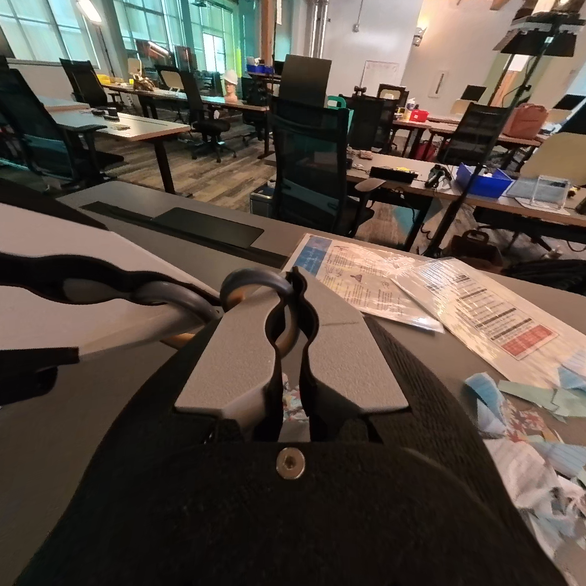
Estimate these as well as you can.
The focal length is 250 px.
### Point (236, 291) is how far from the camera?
113 millimetres

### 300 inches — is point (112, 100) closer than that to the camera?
Yes

